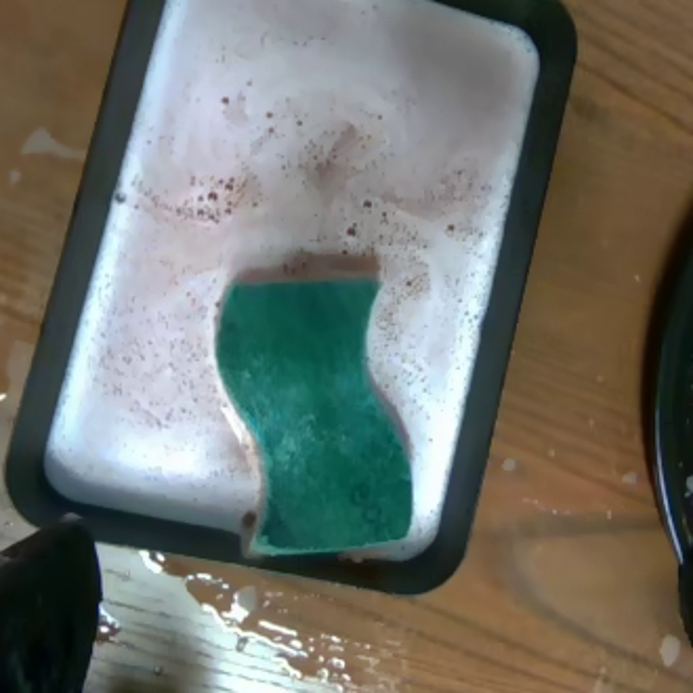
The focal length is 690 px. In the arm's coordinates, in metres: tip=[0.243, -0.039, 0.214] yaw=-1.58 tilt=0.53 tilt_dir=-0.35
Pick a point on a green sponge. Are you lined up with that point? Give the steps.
Green sponge: pixel (290, 347)
Where the gripper would land: (296, 416)
Gap right in the image ≈ -0.003 m
Gap up in the image ≈ 0.029 m
Image right, in the arm's axes = (cos(yaw), sin(yaw)) = (cos(-1.58), sin(-1.58)) = (-0.009, -1.000)
Image up, in the arm's axes = (-sin(yaw), cos(yaw)) = (1.000, -0.009)
Move = gap right × image right + gap up × image up = -0.003 × (-0.009, -1.000) + 0.029 × (1.000, -0.009) = (0.029, 0.003) m
Target = tip + move = (0.243, -0.039) + (0.029, 0.003) = (0.272, -0.036) m
Length of the move = √(0.029² + 0.003²) = 0.029 m
Lined up (within 0.02 m)? 0.029 ≥ 0.02, so no
